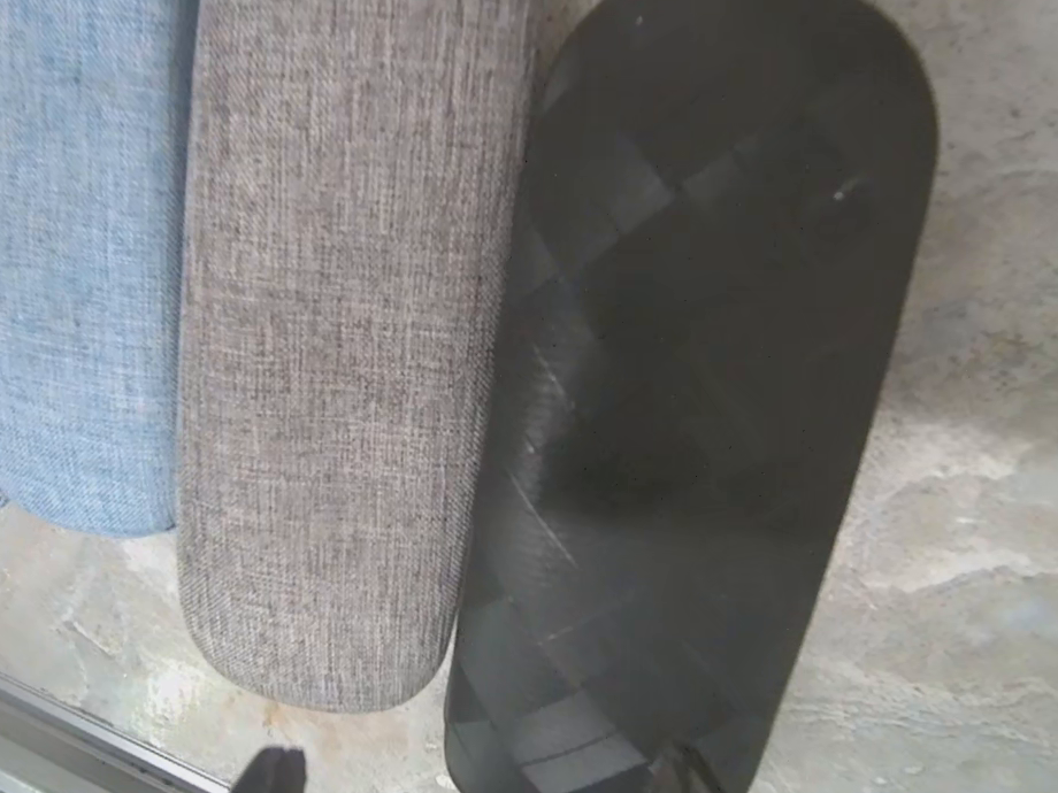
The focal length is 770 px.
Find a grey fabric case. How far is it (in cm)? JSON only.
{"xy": [363, 64], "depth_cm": 12.5}
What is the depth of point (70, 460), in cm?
17.2
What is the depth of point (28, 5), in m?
0.150
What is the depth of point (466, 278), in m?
0.131
